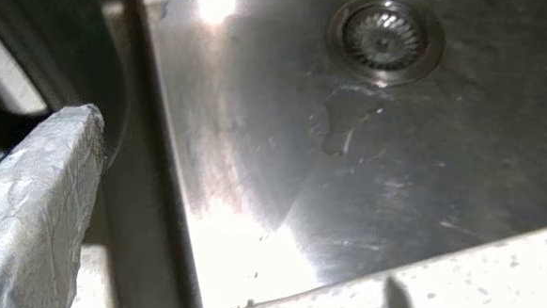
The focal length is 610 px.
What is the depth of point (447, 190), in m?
0.54
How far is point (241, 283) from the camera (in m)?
0.50
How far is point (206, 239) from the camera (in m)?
0.52
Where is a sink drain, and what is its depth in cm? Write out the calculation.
Pixel: (382, 34)
Opposite edges: (335, 14), (438, 60)
Size in pixels = √((438 - 335)² + (60 - 14)²) = 113 px
Real size ≈ 11.2 cm
Depth = focal length · real size / size in pixels = 610 · 11.2 / 113 = 60.5 cm
